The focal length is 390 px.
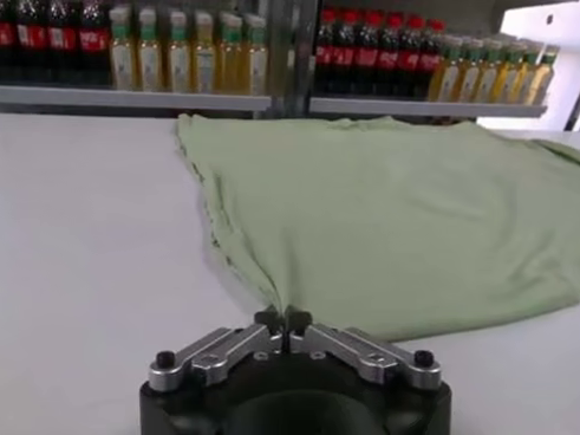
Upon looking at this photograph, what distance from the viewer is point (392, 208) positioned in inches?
15.32

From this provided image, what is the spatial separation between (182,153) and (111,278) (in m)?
0.239

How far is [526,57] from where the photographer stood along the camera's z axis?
1.333 m

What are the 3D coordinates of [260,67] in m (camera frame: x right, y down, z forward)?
(-0.085, -0.421, 1.103)

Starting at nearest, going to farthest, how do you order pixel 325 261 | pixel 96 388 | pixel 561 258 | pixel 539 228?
pixel 96 388
pixel 325 261
pixel 561 258
pixel 539 228

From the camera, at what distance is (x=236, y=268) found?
27.5cm

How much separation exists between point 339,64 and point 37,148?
0.942 meters

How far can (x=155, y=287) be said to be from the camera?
250 mm

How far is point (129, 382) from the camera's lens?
0.187m

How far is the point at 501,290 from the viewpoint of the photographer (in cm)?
28.7

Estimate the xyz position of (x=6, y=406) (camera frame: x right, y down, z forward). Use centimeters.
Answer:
(-13.0, 8.6, 16.6)

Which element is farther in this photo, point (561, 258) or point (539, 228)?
point (539, 228)

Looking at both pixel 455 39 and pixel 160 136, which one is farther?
pixel 455 39

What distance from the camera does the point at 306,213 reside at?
35.9cm

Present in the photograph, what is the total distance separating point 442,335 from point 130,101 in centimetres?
100.8

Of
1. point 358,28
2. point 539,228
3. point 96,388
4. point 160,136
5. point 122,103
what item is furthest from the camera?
point 358,28

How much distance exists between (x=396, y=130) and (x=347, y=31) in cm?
64.6

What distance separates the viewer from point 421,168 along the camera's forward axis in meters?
0.493

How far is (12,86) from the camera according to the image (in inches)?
36.40

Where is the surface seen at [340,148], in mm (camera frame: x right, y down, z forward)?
(67, -92, 530)

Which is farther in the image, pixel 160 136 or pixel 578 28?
pixel 578 28

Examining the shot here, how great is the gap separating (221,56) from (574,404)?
106.5 cm

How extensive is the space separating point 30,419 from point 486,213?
0.399 m
